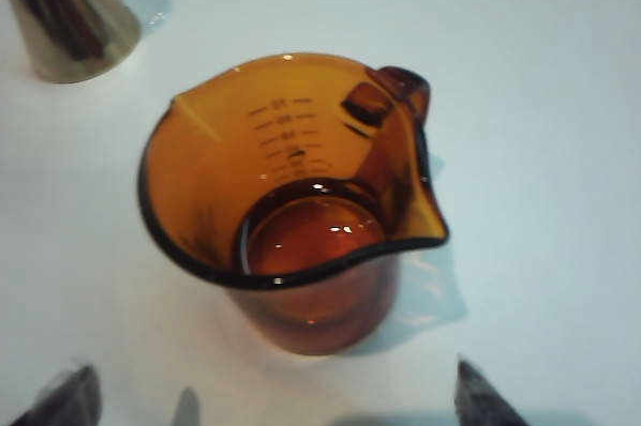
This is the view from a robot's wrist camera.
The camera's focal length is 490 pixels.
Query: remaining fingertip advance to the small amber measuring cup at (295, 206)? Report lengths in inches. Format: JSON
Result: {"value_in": 2.4}
